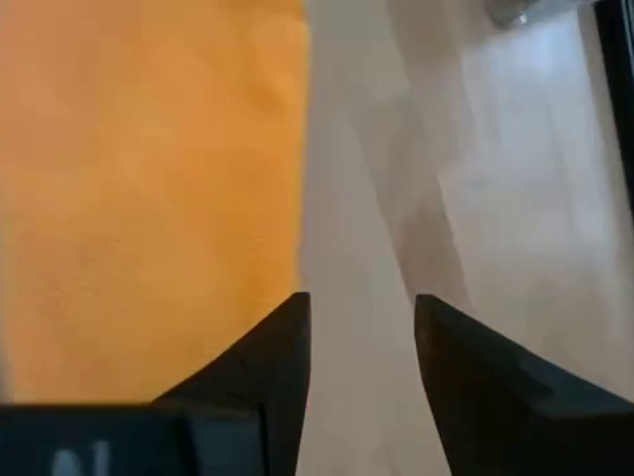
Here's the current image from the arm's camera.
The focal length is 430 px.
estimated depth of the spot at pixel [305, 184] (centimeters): 20.5
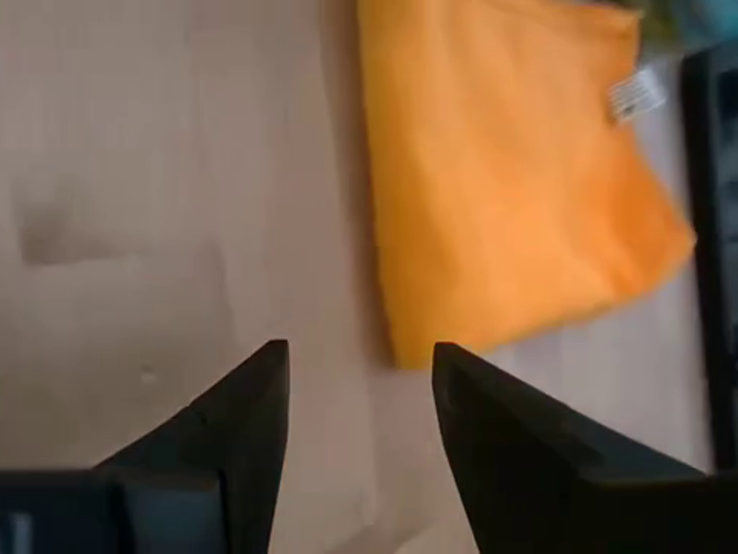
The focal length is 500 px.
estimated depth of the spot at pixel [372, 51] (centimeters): 16.3
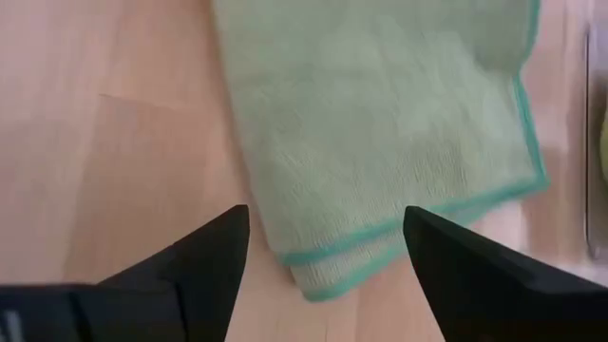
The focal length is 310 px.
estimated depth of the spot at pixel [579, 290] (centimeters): 5.5
